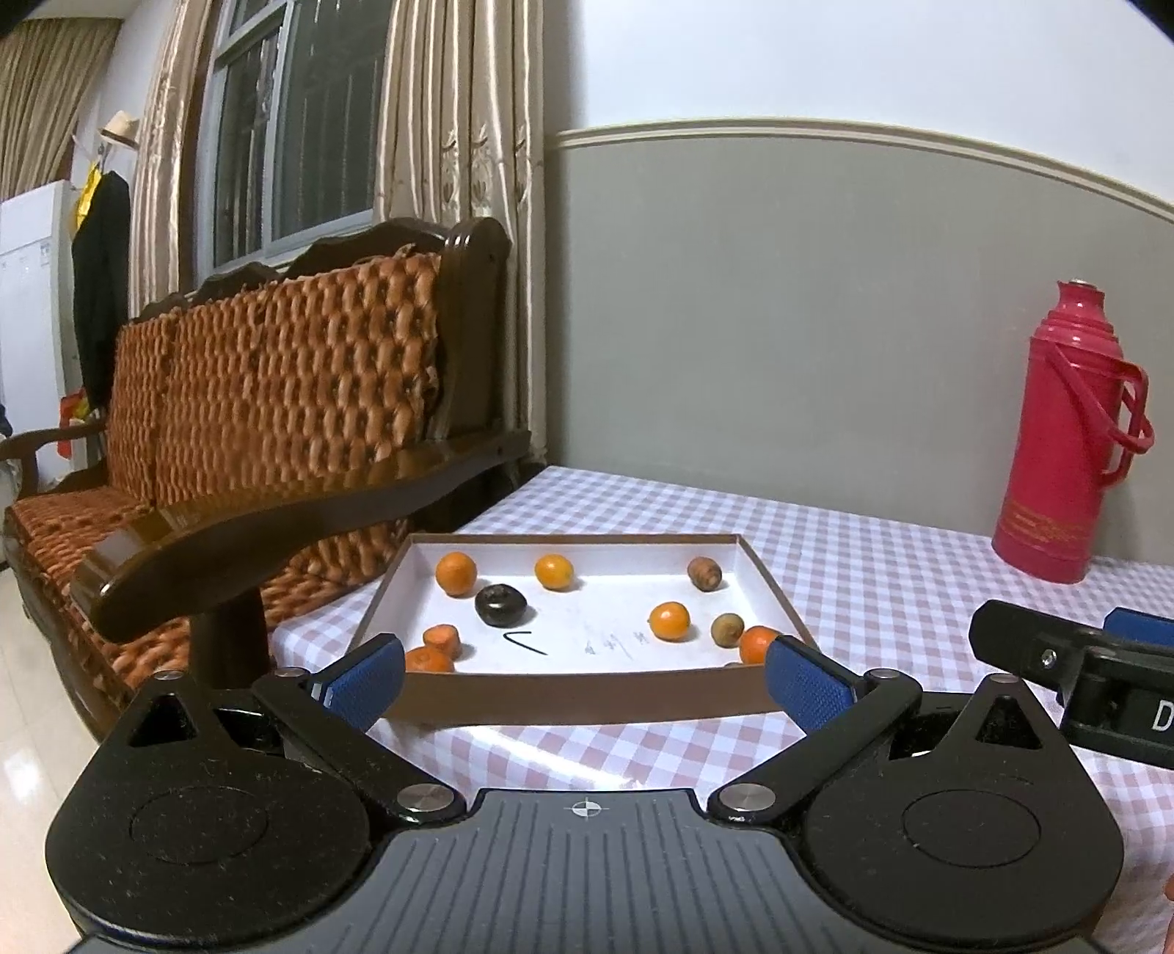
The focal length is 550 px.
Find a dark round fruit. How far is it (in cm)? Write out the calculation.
Location: (500, 604)
Opposite edges: (475, 609), (527, 604)
Apparent size = √((527 - 475)² + (609 - 604)²) = 52 px
True size ≈ 4.4 cm
Depth = focal length × true size / apparent size = 550 × 4.4 / 52 = 46.5 cm
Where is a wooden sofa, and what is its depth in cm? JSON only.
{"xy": [279, 412], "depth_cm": 87.6}
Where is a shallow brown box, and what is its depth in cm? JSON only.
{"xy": [588, 701], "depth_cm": 33.9}
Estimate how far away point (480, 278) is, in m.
0.754
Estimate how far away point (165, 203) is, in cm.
122.0
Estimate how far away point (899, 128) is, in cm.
53.1
